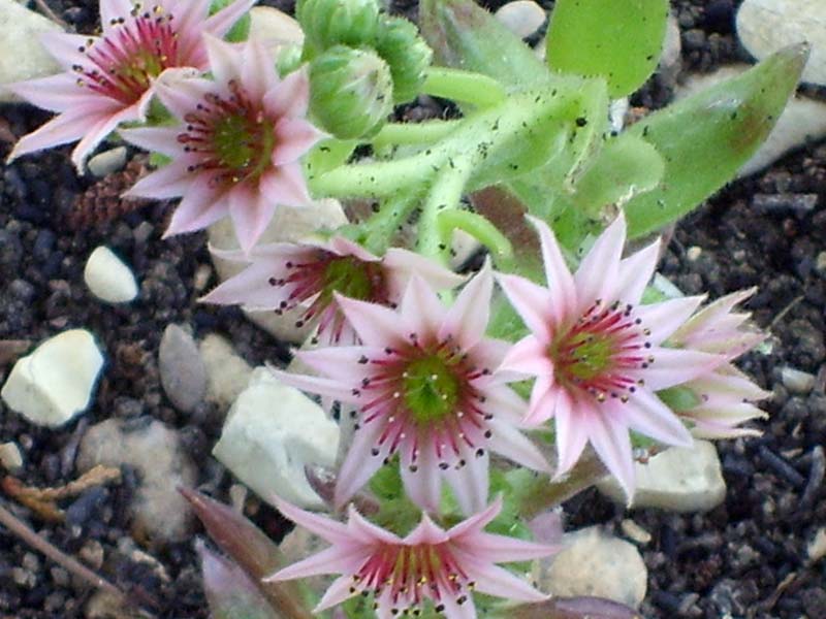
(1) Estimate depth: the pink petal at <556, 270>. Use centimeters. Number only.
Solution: 16.4
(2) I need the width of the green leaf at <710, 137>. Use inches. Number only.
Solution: 0.3
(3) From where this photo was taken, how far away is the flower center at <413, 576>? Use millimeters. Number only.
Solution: 170
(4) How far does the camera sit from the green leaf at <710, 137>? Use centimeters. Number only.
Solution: 20.1
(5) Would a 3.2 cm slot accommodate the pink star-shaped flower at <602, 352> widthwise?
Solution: yes
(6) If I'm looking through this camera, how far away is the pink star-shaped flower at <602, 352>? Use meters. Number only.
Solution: 0.170
